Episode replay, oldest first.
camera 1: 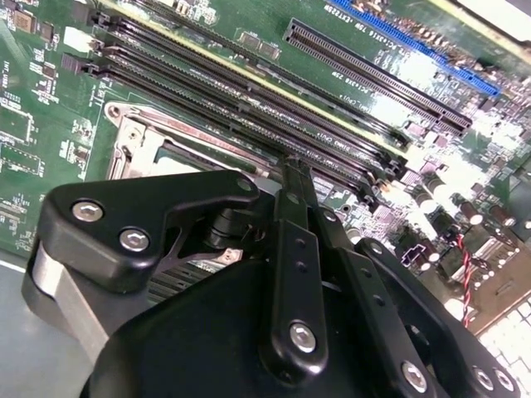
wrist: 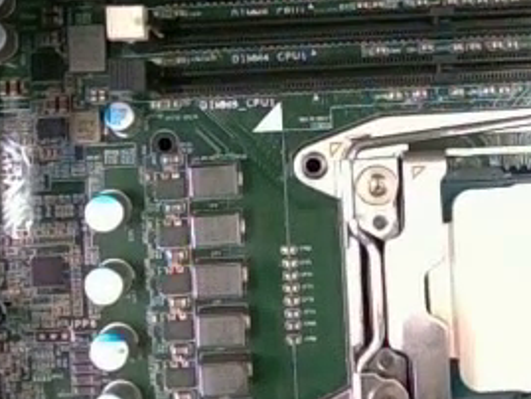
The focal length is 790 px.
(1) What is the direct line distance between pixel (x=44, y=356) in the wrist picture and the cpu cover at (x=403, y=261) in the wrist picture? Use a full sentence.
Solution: The distance of pixel (x=44, y=356) in the wrist picture from the cpu cover at (x=403, y=261) in the wrist picture is about 0.080 meters.
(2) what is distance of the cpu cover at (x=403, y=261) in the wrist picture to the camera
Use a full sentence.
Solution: The range from the camera to the cpu cover at (x=403, y=261) in the wrist picture is 0.164 meters.
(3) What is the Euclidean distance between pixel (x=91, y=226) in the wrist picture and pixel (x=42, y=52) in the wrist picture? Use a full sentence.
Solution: The actual distance between pixel (x=91, y=226) in the wrist picture and pixel (x=42, y=52) in the wrist picture is close to 0.040 meters.
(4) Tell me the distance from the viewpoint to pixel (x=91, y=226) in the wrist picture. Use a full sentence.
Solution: From where the picture was taken, pixel (x=91, y=226) in the wrist picture is about 0.164 meters away.
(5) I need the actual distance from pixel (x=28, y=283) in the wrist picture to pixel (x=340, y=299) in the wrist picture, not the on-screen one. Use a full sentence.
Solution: The segment joining pixel (x=28, y=283) in the wrist picture and pixel (x=340, y=299) in the wrist picture has a length of 0.067 meters.
